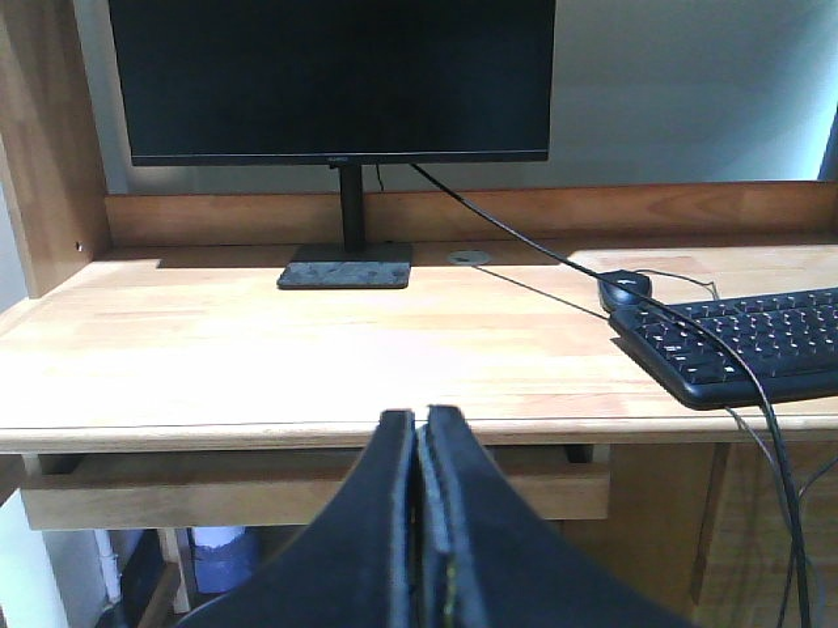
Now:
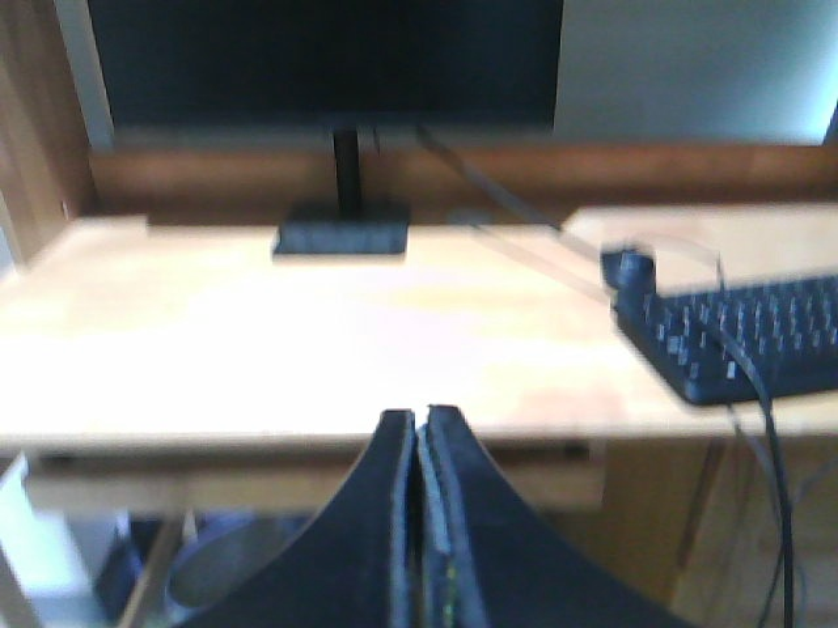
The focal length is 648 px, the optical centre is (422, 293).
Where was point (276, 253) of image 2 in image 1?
[283, 285]
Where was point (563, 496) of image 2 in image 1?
[567, 505]
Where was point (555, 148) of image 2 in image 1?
[552, 192]
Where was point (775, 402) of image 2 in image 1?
[776, 404]
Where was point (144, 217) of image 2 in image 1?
[156, 260]
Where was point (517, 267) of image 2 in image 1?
[517, 294]
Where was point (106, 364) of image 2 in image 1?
[112, 375]
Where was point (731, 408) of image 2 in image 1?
[732, 409]
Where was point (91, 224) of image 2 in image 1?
[104, 264]
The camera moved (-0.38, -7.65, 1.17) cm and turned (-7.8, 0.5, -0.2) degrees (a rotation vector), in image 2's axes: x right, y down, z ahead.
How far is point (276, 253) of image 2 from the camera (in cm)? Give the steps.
Same point in image 1: (283, 285)
Lens distortion: small
With the camera's turn undone = (283, 285) rotated by (7.8, -0.5, 0.2) degrees = (276, 195)
Shift in y = 195 − 253 = -58 px
Pixels from centre = 195 − 293 = -98 px
Depth = (focal length × move down − pixels from centre × move ahead) / shift = (648 × (-7.65) − (-98) × 1.17) / (-58) = (-4957.2 − (-114.66)) / (-58) = -4842.54 / (-58) = 83.5 cm
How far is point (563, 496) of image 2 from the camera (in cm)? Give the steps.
Same point in image 1: (567, 505)
Lens distortion: small
With the camera's turn undone = (567, 505) rotated by (7.8, -0.5, 0.2) degrees = (556, 411)
Shift in y = 411 − 496 = -85 px
Pixels from centre = 411 − 293 = 118 px
Depth = (focal length × move down − pixels from centre × move ahead) / shift = (648 × (-7.65) − 118 × 1.17) / (-85) = (-4957.2 − 138.06) / (-85) = -5095.26 / (-85) = 59.9 cm
